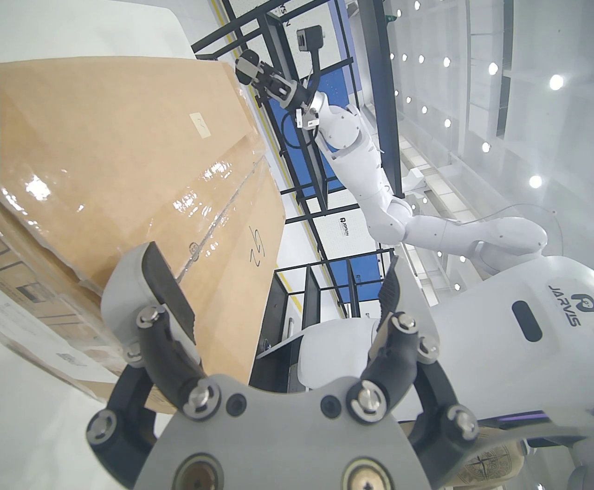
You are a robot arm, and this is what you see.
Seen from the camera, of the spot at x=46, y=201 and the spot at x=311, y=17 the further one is the spot at x=311, y=17.
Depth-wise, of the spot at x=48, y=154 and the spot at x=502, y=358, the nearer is the spot at x=48, y=154.
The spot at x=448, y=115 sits 4089 mm from the camera.
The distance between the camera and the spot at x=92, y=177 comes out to 91 mm.
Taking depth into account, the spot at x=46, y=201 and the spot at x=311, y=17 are 3049 mm apart.
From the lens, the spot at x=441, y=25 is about 3721 mm away.
